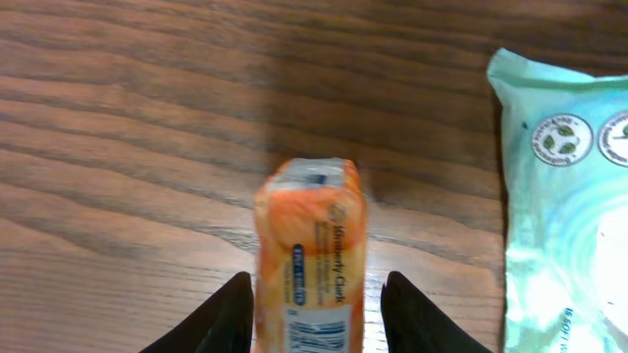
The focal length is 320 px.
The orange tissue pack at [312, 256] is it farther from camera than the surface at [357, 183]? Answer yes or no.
no
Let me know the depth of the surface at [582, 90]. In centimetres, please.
8.6
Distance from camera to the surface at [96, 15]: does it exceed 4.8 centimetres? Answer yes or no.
yes
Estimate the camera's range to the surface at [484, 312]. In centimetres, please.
12.8
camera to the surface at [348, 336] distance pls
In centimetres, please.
7.7
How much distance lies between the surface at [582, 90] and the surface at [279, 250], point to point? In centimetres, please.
9.2
